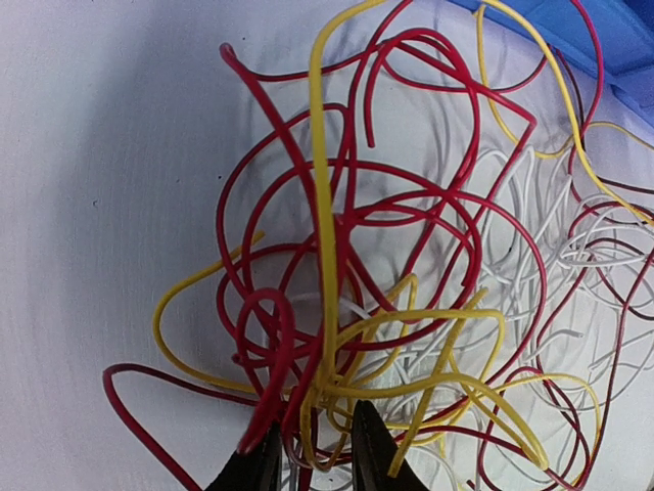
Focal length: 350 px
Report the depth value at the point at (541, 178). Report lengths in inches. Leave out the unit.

4.9

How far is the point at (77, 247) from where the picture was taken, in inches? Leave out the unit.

3.2

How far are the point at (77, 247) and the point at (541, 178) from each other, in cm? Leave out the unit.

16.9

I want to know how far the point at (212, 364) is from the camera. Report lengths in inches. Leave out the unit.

3.5

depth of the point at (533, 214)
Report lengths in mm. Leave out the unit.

123

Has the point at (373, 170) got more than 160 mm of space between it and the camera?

No.

